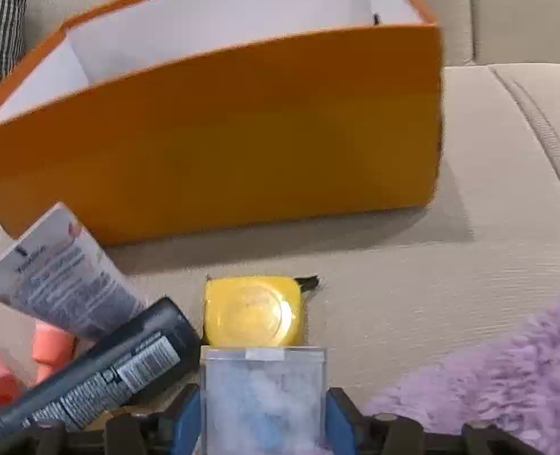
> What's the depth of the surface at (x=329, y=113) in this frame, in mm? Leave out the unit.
216
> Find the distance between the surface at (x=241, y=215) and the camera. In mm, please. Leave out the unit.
277
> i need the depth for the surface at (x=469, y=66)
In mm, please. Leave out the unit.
389
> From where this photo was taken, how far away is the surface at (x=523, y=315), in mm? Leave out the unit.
210
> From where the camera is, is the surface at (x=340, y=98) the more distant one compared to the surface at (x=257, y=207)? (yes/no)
No.
